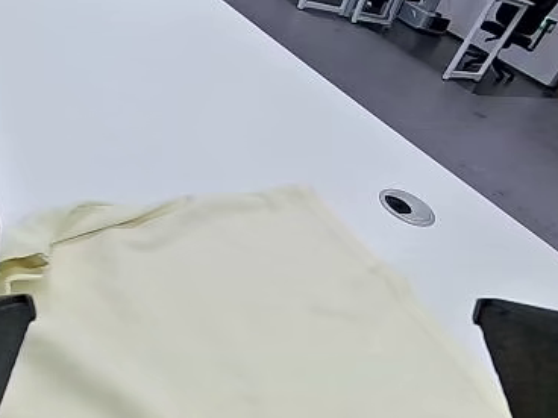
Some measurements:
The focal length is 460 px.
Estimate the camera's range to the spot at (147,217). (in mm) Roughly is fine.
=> Somewhere near 319 mm.
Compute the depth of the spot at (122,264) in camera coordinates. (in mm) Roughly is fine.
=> Somewhere near 273 mm.
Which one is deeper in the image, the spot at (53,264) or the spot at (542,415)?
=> I'd go with the spot at (53,264).
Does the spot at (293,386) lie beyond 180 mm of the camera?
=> Yes.
